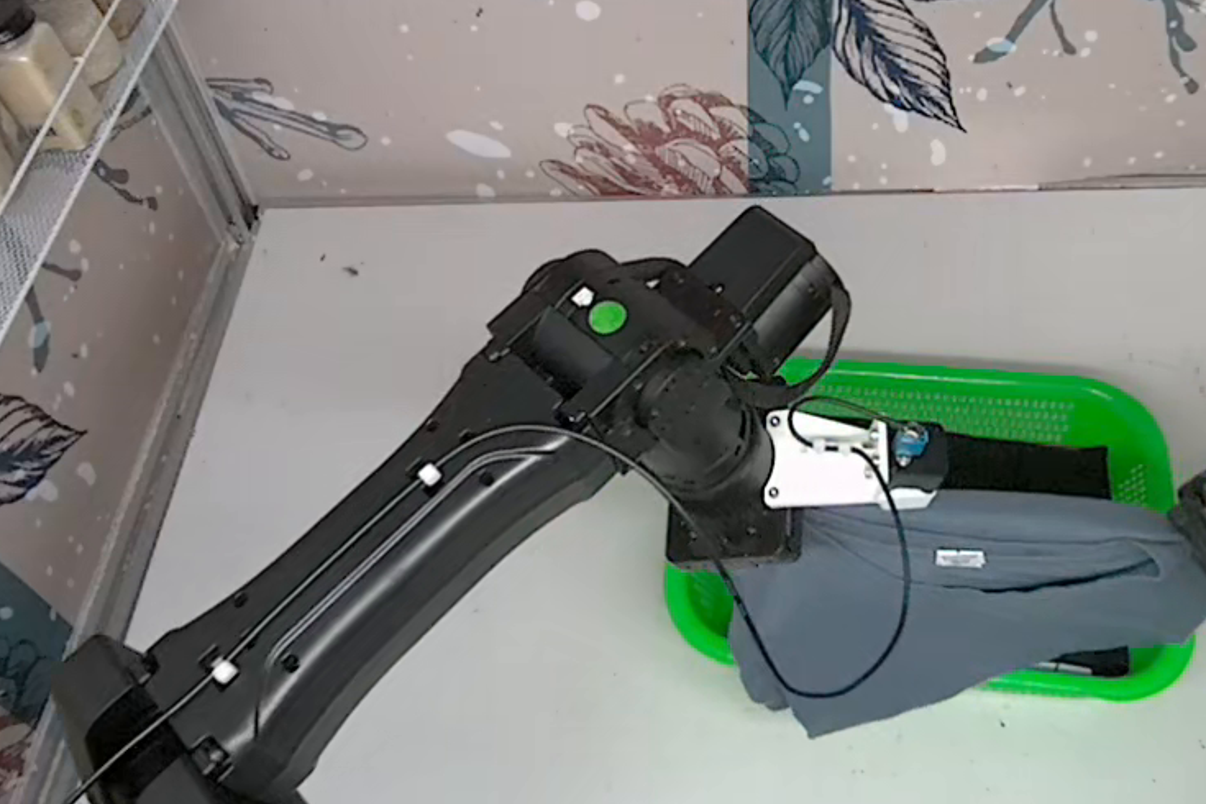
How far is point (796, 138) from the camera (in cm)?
124.2
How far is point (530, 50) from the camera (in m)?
1.152
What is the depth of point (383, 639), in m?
0.449
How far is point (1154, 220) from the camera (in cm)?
122.9
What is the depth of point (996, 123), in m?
1.242
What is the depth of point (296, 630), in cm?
43.0
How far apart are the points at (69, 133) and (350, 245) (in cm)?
41.5
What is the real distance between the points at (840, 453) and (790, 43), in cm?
65.6
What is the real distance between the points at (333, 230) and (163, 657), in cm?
87.6
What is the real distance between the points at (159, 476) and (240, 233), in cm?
29.4
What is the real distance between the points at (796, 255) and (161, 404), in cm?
83.8
